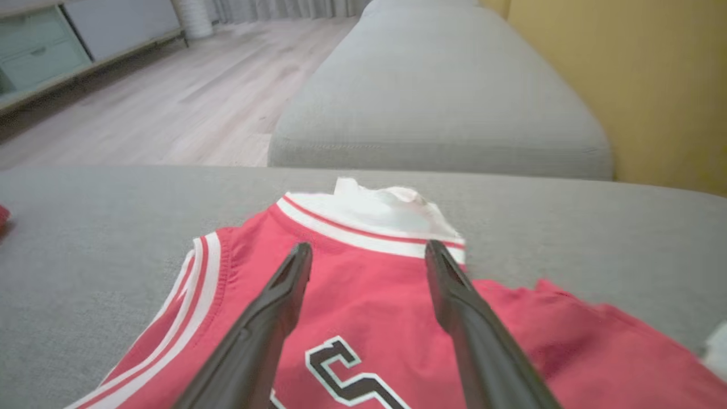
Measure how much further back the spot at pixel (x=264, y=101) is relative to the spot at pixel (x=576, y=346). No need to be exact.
The spot at pixel (x=264, y=101) is farther by 1.27m.
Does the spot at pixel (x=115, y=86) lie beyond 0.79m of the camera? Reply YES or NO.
YES.
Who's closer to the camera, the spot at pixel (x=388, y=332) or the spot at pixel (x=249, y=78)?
Looks like the spot at pixel (x=388, y=332).
